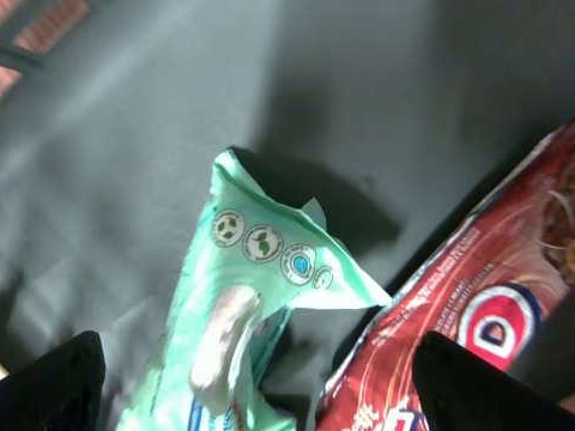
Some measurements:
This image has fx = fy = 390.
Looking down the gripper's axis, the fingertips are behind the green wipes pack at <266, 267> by 4.0 cm.
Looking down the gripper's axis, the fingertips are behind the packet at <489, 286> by 4.3 cm.
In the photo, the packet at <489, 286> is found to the right of the gripper.
